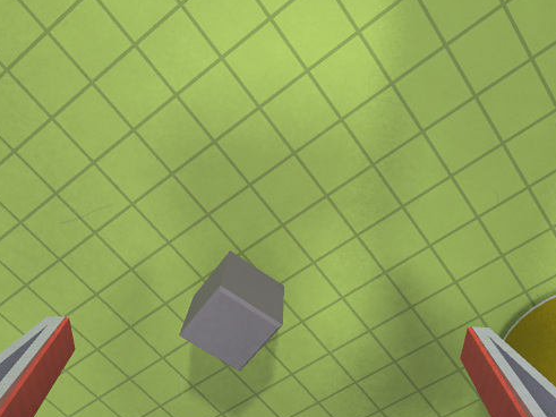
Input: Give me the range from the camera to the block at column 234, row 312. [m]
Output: 0.135 m
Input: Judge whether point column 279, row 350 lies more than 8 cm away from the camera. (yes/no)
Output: yes
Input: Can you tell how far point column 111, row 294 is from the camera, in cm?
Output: 16.3 cm
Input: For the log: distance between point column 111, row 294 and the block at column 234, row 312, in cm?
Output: 5.7 cm
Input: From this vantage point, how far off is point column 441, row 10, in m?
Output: 0.121 m
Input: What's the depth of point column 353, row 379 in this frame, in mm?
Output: 176 mm
